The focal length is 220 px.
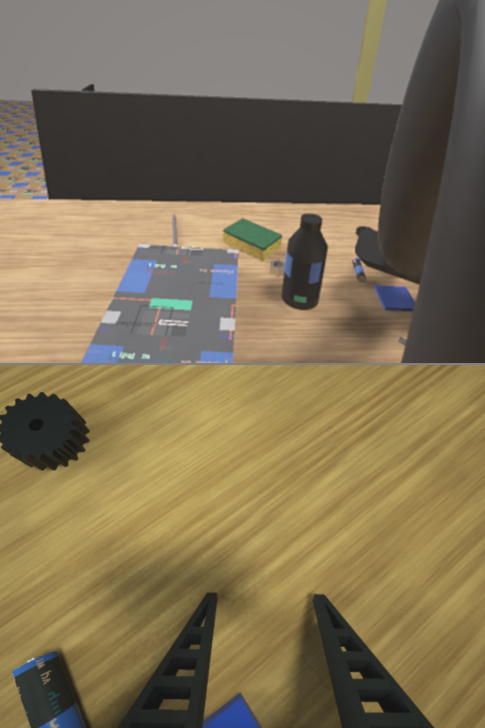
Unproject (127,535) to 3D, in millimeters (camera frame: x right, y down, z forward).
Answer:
(-59, -6, 114)

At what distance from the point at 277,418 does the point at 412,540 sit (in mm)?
103

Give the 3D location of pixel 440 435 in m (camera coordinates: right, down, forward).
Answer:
(0.121, -0.068, 0.130)

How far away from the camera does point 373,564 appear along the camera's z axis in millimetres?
115

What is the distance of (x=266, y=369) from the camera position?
135mm

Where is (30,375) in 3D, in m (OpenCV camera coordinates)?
(-0.124, -0.101, 0.130)

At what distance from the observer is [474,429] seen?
13.2 cm

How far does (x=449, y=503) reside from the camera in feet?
0.402

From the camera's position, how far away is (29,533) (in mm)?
113

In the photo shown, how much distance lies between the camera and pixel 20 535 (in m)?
0.113

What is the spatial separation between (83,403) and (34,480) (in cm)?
5.2

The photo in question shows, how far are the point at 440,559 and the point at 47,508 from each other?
0.686ft

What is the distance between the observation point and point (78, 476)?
0.391ft

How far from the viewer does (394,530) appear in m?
0.119

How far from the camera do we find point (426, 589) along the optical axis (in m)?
0.113

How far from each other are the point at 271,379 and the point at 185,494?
9.1cm

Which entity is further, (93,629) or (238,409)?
(238,409)
